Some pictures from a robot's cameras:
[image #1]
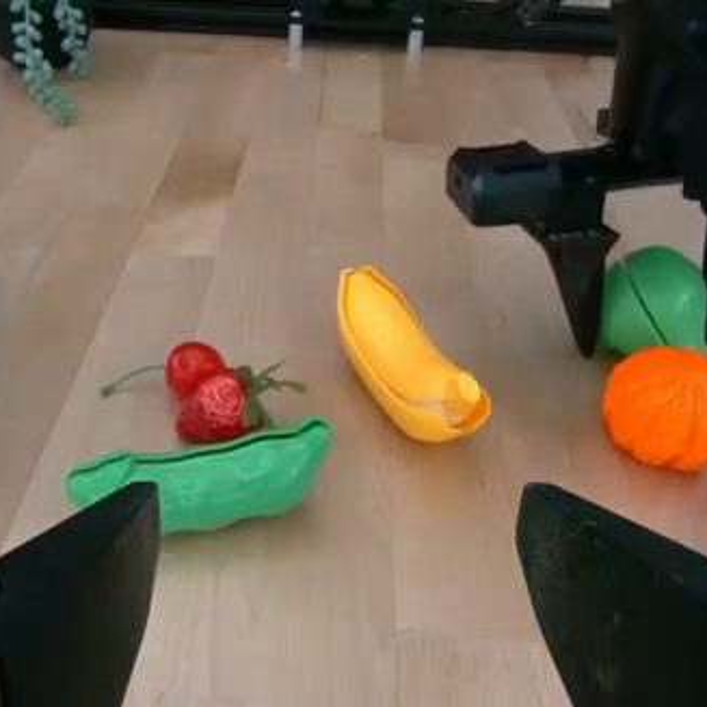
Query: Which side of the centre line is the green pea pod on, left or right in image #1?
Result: left
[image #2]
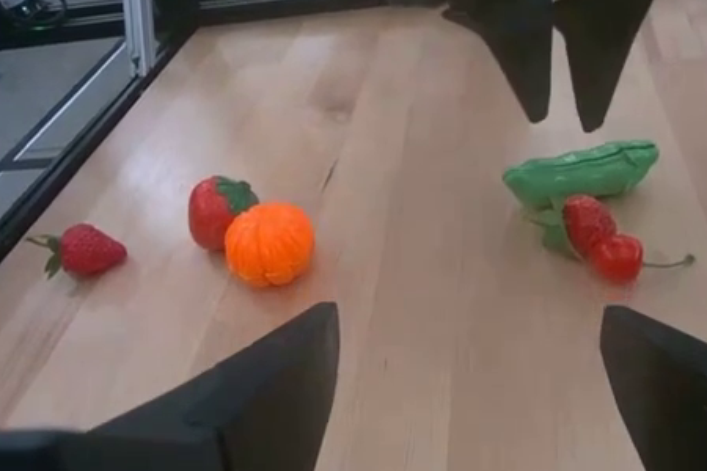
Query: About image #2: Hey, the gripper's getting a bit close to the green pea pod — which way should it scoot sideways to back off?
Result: left
